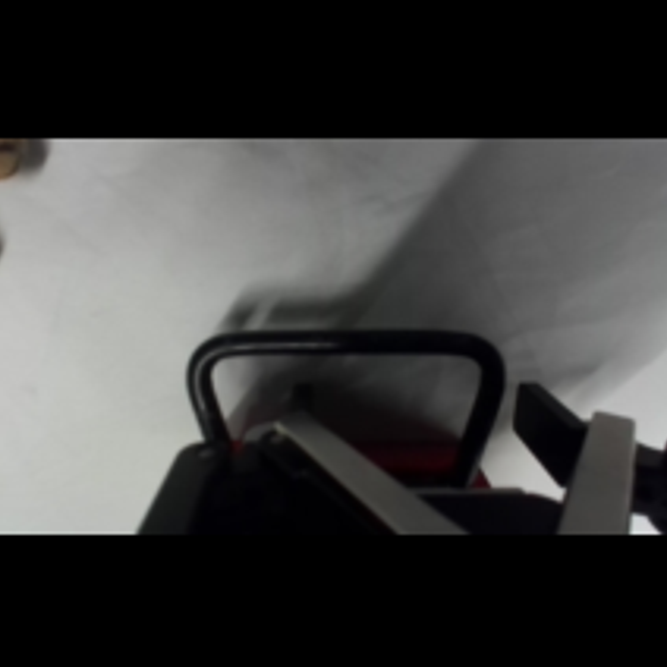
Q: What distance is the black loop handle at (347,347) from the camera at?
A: I'd estimate 0.119 meters.
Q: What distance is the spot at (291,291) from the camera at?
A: I'd estimate 0.140 meters.
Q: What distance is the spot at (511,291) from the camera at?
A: I'd estimate 0.142 meters.
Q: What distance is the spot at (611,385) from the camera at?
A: I'd estimate 0.160 meters.
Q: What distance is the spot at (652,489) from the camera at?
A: I'd estimate 0.101 meters.
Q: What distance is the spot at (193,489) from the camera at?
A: I'd estimate 0.087 meters.
